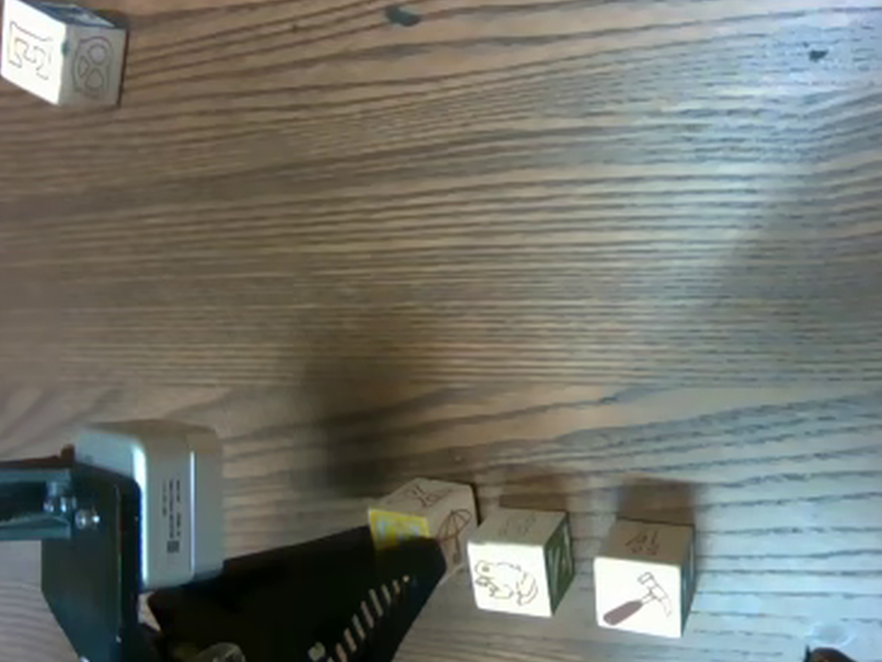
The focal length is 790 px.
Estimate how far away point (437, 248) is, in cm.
28.9
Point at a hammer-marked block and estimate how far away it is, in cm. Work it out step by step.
Location: (648, 583)
Edges: (638, 631), (649, 524)
Size in pixels = sqrt((649 - 638)**2 + (631 - 524)**2) = 108 px
Actual size ~ 3.7 cm
Distance from the camera = focal length * actual size / size in pixels = 790 * 3.7 / 108 = 27.1 cm
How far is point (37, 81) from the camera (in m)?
0.29
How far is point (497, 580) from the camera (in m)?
0.29
